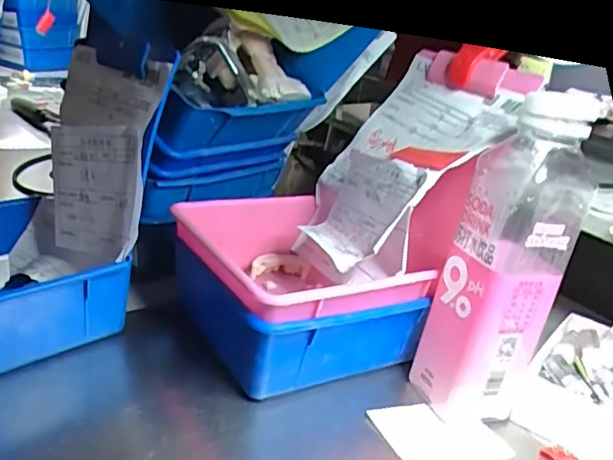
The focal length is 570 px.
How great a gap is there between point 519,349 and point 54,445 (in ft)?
0.963

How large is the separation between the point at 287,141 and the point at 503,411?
1.043 feet

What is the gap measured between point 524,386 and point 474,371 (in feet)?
0.215

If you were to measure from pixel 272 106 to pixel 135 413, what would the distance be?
0.897ft

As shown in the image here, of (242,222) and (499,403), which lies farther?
(242,222)

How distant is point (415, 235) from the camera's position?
1.484 feet

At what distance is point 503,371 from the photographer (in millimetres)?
385

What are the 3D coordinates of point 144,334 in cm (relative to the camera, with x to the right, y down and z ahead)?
(-12.5, 8.0, 43.3)

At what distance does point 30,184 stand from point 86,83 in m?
0.264

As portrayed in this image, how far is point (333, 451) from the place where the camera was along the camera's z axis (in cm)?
34.8

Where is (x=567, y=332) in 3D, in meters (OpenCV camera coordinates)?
(0.215, 0.084, 0.486)

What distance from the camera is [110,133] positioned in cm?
39.0

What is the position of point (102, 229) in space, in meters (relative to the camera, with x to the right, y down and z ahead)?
(-0.150, 0.000, 0.412)

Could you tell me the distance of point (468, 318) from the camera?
0.375 meters

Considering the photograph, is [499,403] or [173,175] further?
[173,175]

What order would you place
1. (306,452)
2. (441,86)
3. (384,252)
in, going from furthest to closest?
(441,86)
(384,252)
(306,452)

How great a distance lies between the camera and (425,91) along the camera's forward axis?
49.1cm

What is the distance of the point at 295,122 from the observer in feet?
1.833

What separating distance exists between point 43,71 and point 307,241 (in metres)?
1.003

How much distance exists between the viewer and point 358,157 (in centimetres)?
46.5

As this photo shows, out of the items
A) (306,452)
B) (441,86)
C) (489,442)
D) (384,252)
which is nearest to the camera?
(306,452)

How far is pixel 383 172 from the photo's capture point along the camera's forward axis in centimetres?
42.5

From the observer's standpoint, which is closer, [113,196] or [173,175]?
[113,196]
